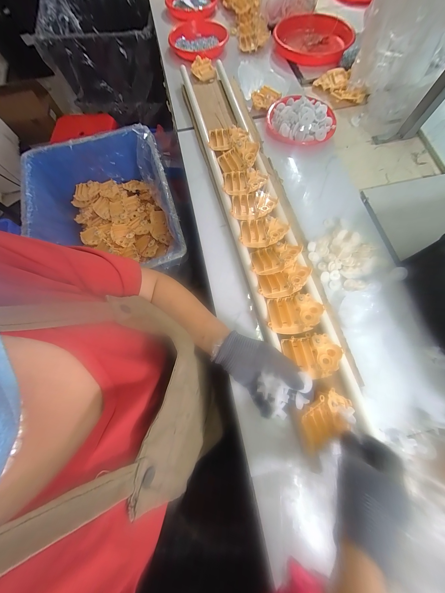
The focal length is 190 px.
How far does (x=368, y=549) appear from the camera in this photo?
0.184 meters

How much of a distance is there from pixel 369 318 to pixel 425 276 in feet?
0.431

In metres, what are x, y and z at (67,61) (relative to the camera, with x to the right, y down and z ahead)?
(-0.788, -1.195, 0.977)

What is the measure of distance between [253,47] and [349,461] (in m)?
1.196

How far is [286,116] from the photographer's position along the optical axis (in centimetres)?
52.8

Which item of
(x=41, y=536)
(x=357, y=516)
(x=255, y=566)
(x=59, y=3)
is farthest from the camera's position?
(x=59, y=3)

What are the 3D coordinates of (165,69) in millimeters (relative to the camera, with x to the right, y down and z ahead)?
(-197, -786, 665)

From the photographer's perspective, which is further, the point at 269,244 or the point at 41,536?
the point at 269,244

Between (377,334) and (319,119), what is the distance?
570 mm

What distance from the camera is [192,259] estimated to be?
533 mm

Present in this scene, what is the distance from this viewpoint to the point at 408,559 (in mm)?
237

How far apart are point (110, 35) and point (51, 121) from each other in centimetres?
136.8

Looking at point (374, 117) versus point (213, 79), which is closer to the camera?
point (374, 117)

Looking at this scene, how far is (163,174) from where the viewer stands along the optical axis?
60.1 cm

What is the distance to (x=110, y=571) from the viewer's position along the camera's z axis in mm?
129

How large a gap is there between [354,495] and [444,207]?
0.675m

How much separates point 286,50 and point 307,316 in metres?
0.927

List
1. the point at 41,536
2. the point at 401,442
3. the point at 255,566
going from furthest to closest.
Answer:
the point at 255,566 > the point at 401,442 > the point at 41,536

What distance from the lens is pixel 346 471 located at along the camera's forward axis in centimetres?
23.5

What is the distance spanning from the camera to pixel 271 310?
37.0 cm

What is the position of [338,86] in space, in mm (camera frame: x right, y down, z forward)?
(354, -640, 587)

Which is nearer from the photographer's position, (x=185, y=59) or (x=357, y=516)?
(x=357, y=516)

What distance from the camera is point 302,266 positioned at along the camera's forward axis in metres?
0.388
